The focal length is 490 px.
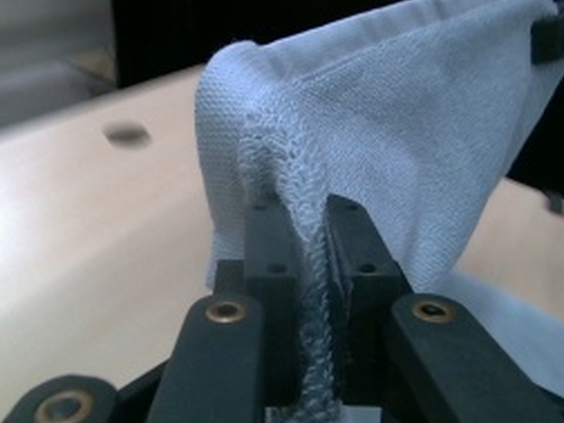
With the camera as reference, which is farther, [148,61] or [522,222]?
[148,61]

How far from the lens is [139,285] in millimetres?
371

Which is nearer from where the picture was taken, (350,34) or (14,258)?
(350,34)

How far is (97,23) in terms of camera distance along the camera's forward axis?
1.83 metres

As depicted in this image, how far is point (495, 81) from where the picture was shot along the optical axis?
0.26 meters

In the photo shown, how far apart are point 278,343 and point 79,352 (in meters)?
0.28

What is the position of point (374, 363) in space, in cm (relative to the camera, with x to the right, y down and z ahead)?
(1.5, 2.5, 8.2)

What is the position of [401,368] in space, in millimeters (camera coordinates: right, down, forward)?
(16, 22, 68)

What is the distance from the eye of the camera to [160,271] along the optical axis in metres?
0.39

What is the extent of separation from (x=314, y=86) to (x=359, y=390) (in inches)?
4.01

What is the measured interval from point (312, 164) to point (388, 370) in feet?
0.18

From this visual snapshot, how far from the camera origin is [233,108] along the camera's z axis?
128 millimetres

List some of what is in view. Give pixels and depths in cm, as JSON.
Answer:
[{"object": "towel", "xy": [386, 137], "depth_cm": 19.0}]

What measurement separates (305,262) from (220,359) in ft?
0.14

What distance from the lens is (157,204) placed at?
0.45 meters

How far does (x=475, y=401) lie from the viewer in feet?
0.18

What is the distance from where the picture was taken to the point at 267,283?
79mm

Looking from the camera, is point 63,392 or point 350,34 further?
point 350,34
